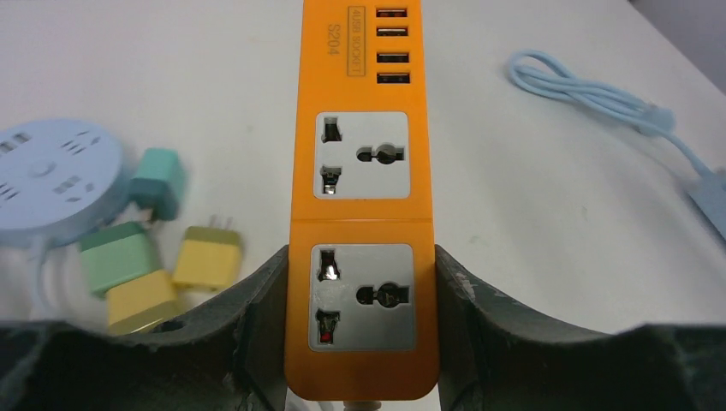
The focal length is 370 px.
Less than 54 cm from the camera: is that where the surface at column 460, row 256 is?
yep
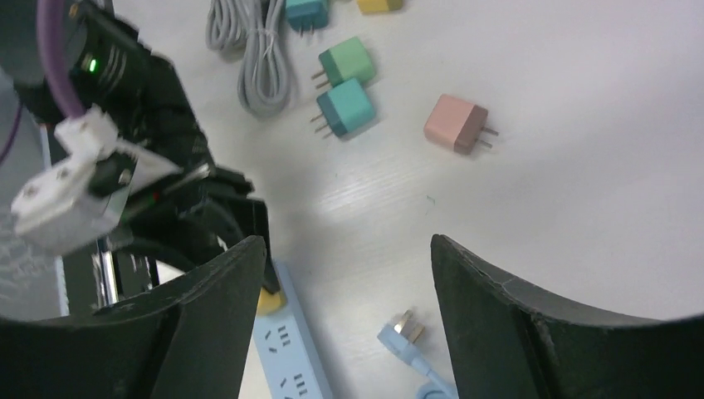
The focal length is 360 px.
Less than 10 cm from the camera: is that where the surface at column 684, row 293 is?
nope
